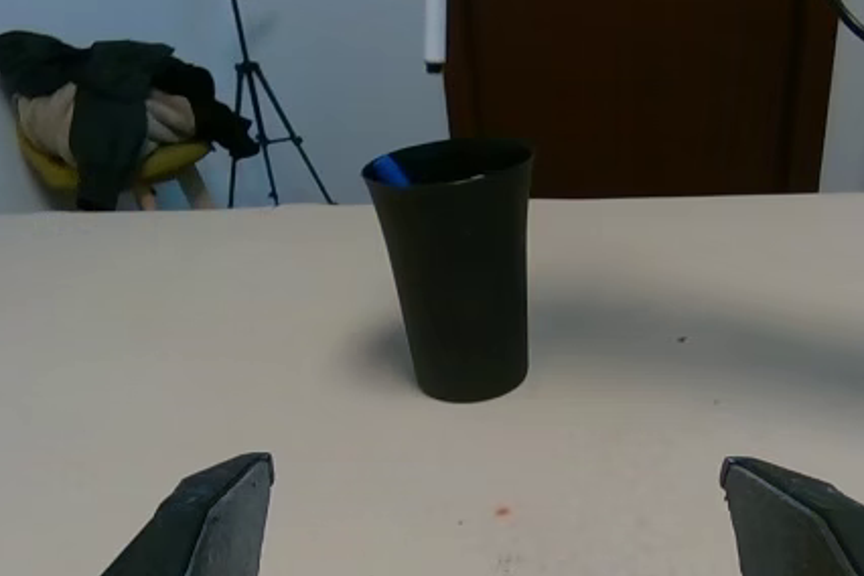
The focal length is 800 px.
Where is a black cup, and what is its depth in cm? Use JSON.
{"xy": [451, 199], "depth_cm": 34.4}
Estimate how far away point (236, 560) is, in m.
0.10
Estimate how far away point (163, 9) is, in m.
2.01
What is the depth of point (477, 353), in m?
0.39
